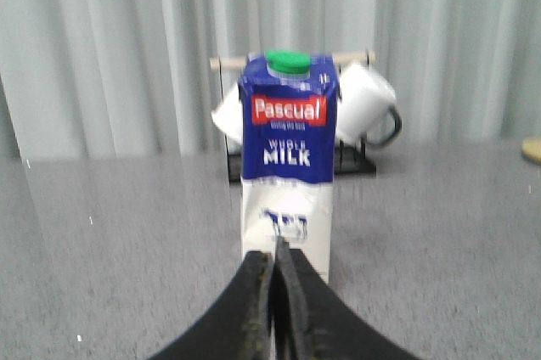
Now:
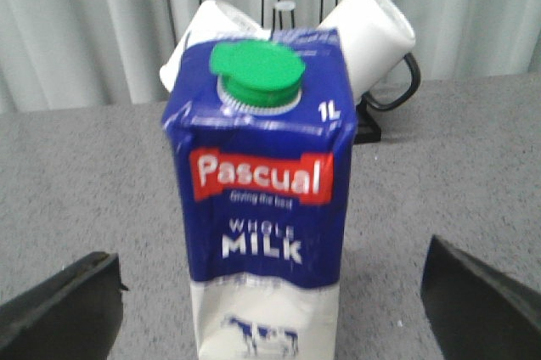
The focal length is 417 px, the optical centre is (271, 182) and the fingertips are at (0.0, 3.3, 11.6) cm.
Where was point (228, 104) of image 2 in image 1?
[272, 74]
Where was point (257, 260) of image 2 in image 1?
[284, 167]
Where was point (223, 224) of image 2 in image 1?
[265, 144]
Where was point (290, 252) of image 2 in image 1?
[303, 159]
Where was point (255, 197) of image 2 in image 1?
[284, 124]
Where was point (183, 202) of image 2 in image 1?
[245, 127]
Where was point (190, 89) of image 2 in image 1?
[253, 70]
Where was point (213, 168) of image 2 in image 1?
[262, 107]
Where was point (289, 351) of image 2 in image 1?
[301, 234]
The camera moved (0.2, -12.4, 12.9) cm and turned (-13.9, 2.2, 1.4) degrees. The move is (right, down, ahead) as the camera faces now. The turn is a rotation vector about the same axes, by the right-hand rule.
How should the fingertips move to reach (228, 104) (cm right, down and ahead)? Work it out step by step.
Same point in image 1: (272, 74)
Lens distortion: small
Without the rotation = (272, 74) rotated by (13.9, -2.2, -1.4) degrees = (251, -44)
Shift in y = -44 - 104 = -148 px
Pixels from centre = -44 - 182 = -226 px
Depth = (focal length × move down - pixels from centre × move ahead) / shift = (417 × (-12.4) - (-226) × 12.9) / (-148) = (-5170.8 - (-2915.4)) / (-148) = -2255.4 / (-148) = 15.2 cm
Right of the camera = (x - centre x) × depth / focal length = (228 - 271) × 15.2 / 417 = -1.6 cm
Down from the camera = (y - centre y) × depth / focal length = (104 - 182) × 15.2 / 417 = -2.8 cm
From the fingertips = (right, down, depth) - fingertips = (-1.6, -2.8, 15.2) - (0.0, 3.3, 11.6) = (-1.6, -6.1, 3.6) cm
Between the fingers? no
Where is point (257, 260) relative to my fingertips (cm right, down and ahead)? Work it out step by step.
Same point in image 1: (284, 167)
Lens distortion: small
Without the rotation = (284, 167) rotated by (13.9, -2.2, -1.4) degrees = (266, 63)
Shift in y = 63 - 260 = -197 px
Pixels from centre = 63 - 182 = -119 px
Depth = (focal length × move down - pixels from centre × move ahead) / shift = (417 × (-12.4) - (-119) × 12.9) / (-197) = (-5170.8 - (-1535.1)) / (-197) = -3635.7 / (-197) = 18.5 cm
Right of the camera = (x - centre x) × depth / focal length = (257 - 271) × 18.5 / 417 = -0.6 cm
Down from the camera = (y - centre y) × depth / focal length = (260 - 182) × 18.5 / 417 = 3.5 cm
From the fingertips = (right, down, depth) - fingertips = (-0.6, 3.5, 18.5) - (0.0, 3.3, 11.6) = (-0.6, 0.2, 6.9) cm
Between the fingers? no
